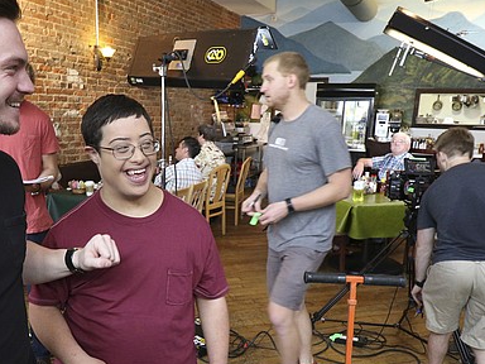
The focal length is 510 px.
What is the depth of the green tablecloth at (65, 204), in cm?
416.8
